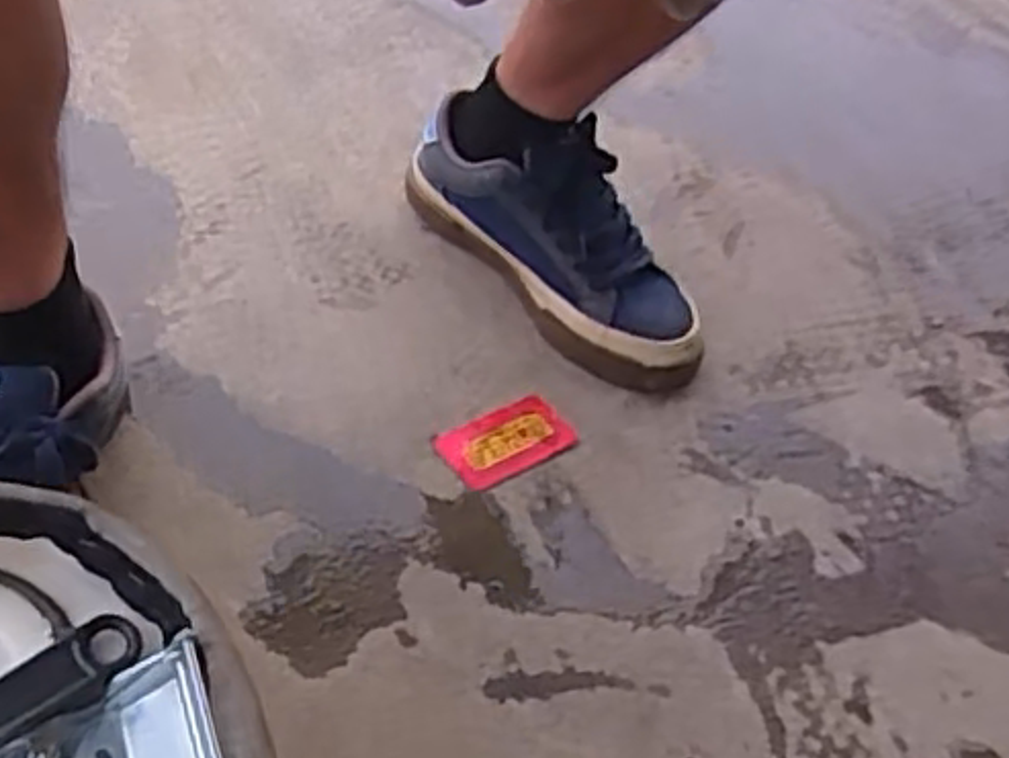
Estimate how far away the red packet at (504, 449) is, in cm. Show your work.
Endpoints: (449, 469), (562, 417)
True size: about 8.2 cm
Size in the image = sqrt((562 - 449)^2 + (469 - 417)^2) = 124 px
Focal length: about 1150 px
Depth = focal length * true size / size in the image = 1150 * 8.2 / 124 = 76.0 cm
